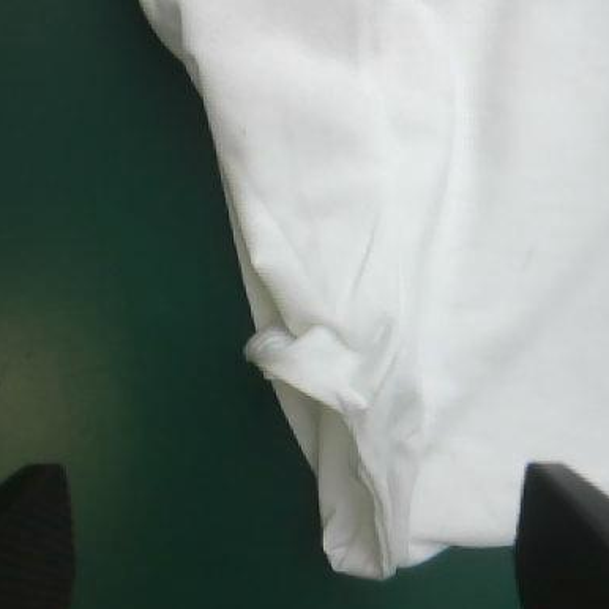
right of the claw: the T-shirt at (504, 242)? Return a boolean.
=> True
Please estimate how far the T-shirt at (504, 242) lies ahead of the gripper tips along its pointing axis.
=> The T-shirt at (504, 242): 156 millimetres.
